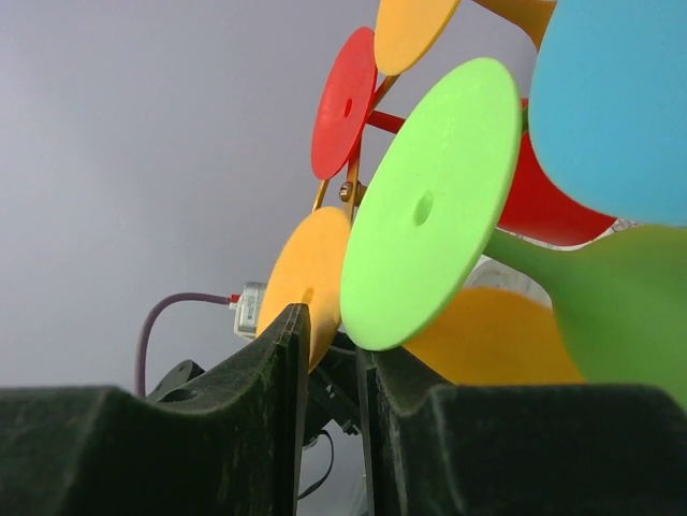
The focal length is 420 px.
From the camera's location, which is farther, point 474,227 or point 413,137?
point 413,137

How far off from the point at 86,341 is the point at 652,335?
70.5 cm

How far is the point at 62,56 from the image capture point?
529 mm

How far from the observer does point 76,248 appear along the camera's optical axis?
0.590 metres

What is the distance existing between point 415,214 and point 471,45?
2.128 feet

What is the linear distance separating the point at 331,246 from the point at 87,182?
54.4 cm

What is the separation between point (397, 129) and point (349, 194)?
0.154ft

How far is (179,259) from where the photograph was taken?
622mm

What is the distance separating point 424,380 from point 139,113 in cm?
60.8

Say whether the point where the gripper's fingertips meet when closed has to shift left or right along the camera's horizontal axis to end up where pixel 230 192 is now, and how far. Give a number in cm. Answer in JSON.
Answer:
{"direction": "left", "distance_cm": 16.4}

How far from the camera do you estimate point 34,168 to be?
55.5 centimetres

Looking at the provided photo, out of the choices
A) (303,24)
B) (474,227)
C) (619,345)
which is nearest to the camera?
(474,227)

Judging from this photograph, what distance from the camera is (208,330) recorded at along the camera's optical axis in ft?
2.157

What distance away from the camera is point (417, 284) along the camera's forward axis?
0.094m

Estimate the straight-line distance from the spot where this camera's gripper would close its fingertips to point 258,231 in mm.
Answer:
509

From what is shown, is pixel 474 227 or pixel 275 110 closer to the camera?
pixel 474 227

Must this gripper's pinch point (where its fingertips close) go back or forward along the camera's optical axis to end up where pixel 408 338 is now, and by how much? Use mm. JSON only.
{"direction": "back", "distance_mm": 58}

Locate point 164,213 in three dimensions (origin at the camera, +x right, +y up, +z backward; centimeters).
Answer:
(-26.2, 6.8, -60.2)

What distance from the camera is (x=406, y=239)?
4.21 inches

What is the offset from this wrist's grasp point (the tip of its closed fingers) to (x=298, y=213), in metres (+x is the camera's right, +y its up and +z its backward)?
(-0.067, 0.092, -0.495)

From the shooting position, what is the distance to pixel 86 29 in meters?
0.528

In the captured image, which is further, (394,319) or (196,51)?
(196,51)

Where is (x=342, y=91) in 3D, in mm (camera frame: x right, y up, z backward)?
(-2, 86, -214)

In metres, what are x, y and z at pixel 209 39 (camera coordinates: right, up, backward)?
(-0.185, 0.298, -0.562)

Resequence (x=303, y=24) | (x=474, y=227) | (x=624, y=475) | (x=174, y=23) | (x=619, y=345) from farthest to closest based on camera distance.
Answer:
(x=303, y=24) → (x=174, y=23) → (x=619, y=345) → (x=474, y=227) → (x=624, y=475)

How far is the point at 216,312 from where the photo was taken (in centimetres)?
65.2

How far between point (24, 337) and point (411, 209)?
70.7 cm
